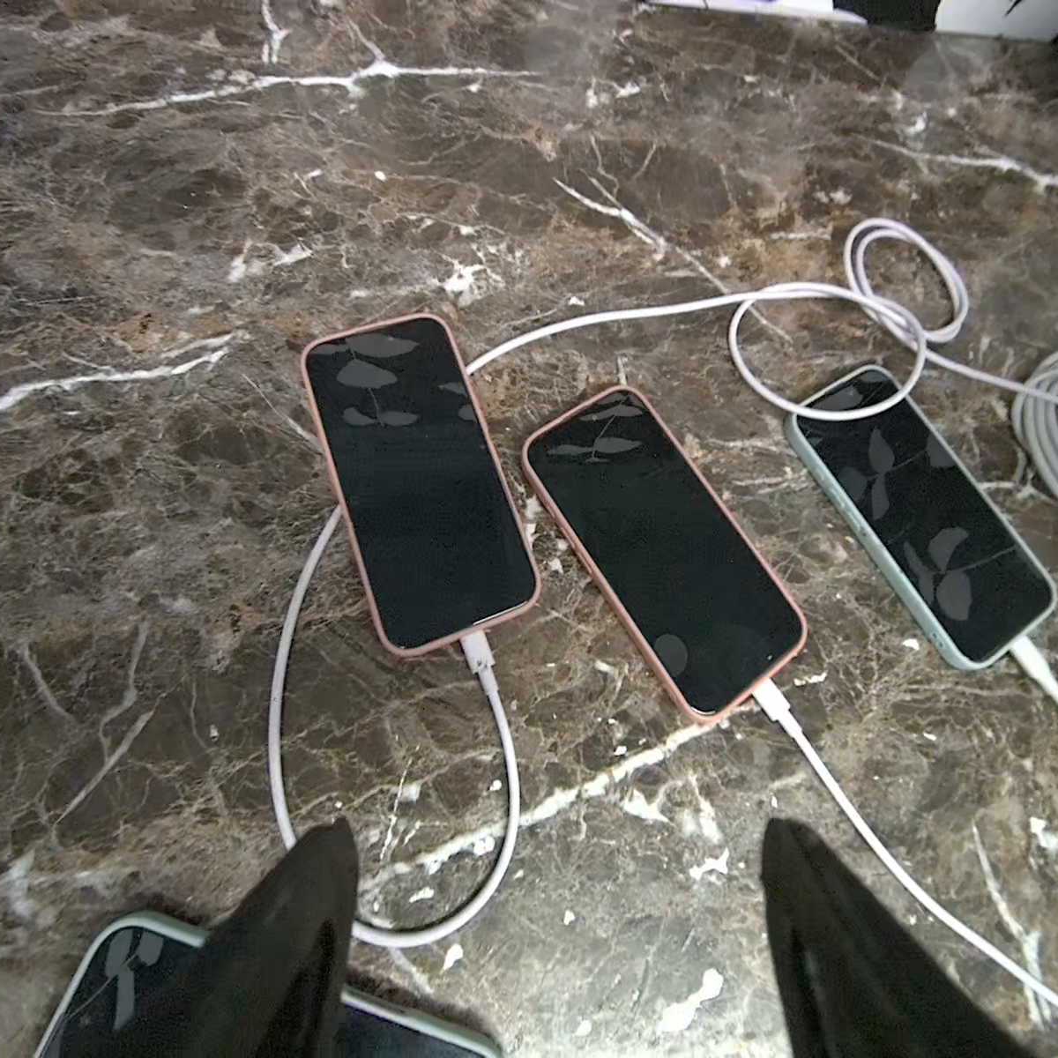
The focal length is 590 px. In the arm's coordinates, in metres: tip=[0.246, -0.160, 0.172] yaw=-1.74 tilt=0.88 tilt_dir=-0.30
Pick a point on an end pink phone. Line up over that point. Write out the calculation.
End pink phone: pixel (422, 485)
Going straight down, the gripper lands at: (492, 808)
Error right in the image ≈ -0.039 m
Error up in the image ≈ 0.126 m
Image right, in the arm's axes = (cos(yaw), sin(yaw)) = (cos(-1.74), sin(-1.74)) = (-0.168, -0.986)
Image up, in the arm's axes = (-sin(yaw), cos(yaw)) = (0.986, -0.168)
Move = error right × image right + error up × image up = -0.039 × (-0.168, -0.986) + 0.126 × (0.986, -0.168) = (0.131, 0.017) m
Goal = tip + move = (0.246, -0.160) + (0.131, 0.017) = (0.377, -0.143) m
Distance to move = √(0.131² + 0.017²) = 0.132 m
Already lined up (within 0.02 m)? 0.132 ≥ 0.02, so no
